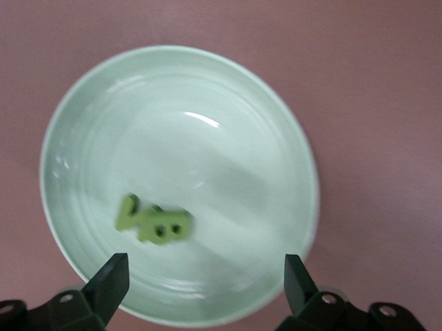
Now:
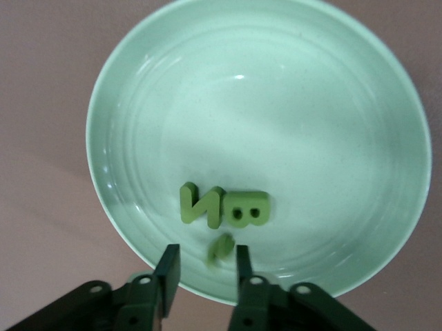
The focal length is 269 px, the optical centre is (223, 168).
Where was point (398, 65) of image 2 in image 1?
[297, 128]
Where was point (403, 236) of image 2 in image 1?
hidden
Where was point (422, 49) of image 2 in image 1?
[321, 124]
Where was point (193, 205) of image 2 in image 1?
[129, 214]
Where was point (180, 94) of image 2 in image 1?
[140, 117]
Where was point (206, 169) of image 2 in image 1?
[148, 185]
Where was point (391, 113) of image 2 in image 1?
[294, 163]
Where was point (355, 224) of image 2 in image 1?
[262, 252]
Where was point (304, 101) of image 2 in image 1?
[236, 143]
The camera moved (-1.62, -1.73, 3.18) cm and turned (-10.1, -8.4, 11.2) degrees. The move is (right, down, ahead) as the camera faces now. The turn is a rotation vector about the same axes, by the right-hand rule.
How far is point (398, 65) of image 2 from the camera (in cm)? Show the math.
Same point in image 1: (297, 128)
Lens distortion: small
Corrected for the turn = (297, 128) rotated by (10.1, 8.4, -11.2) degrees = (331, 55)
Shift in x = 331 - 398 = -67 px
Pixels from centre = 331 - 223 = 108 px
Depth = (focal length * move right - pixels from centre * move ahead) / shift = (269 * (-1.62) - 108 * 3.18) / (-67) = (-435.78 - 343.44) / (-67) = -779.22 / (-67) = 11.6 cm
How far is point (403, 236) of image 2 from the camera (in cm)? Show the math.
Same point in image 1: hidden, so can't triangulate
Depth by eye ~ 14.4 cm
